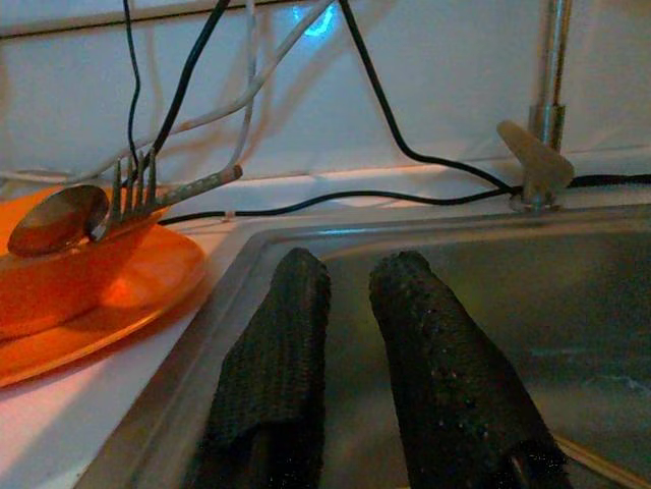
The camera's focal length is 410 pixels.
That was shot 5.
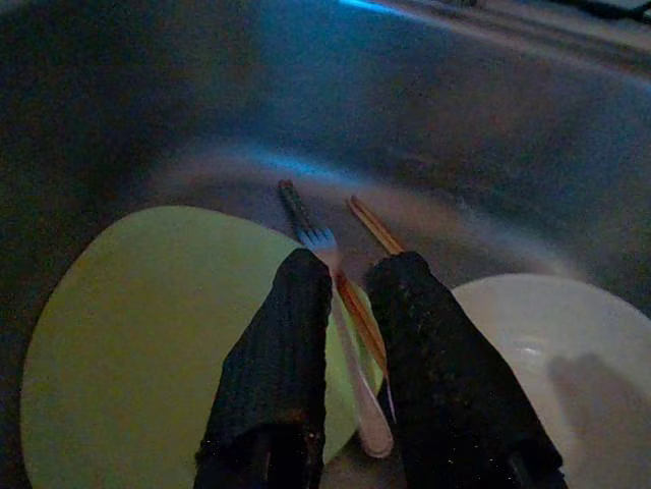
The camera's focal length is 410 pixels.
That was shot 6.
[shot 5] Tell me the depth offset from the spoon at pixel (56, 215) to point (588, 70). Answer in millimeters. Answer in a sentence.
Point (588, 70) is farther by 164 millimetres.
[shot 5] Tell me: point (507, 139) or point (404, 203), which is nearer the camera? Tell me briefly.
Point (507, 139), by the look of it.
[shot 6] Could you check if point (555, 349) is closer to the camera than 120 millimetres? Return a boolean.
false
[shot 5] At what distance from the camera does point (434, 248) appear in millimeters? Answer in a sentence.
That's 331 millimetres.
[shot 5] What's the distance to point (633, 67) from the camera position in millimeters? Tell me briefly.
Somewhere near 358 millimetres.
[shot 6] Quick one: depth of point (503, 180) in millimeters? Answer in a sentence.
It's roughly 348 millimetres from the lens.
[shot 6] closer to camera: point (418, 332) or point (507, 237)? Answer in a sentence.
Point (418, 332) is in front.
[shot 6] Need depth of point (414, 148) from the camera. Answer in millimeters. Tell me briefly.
Maybe 352 millimetres.
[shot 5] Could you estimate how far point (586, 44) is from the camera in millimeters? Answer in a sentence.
I'd say 353 millimetres.
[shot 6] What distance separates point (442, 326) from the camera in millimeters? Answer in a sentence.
Point (442, 326) sits about 70 millimetres away.
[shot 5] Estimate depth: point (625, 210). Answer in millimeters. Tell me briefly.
Maybe 338 millimetres.
